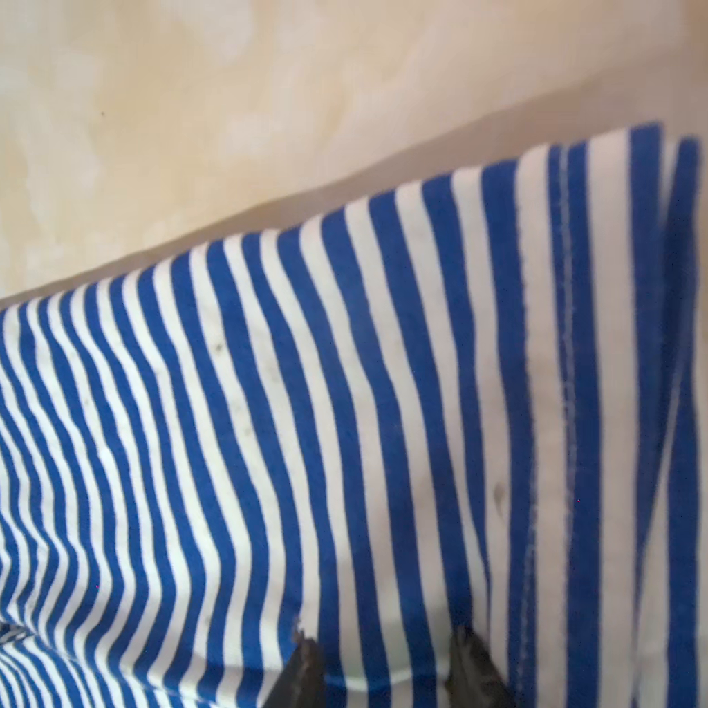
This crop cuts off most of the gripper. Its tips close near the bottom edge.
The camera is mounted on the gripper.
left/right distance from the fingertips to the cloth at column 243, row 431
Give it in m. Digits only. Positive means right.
-0.032

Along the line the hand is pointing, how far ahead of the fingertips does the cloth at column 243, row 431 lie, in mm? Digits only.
25

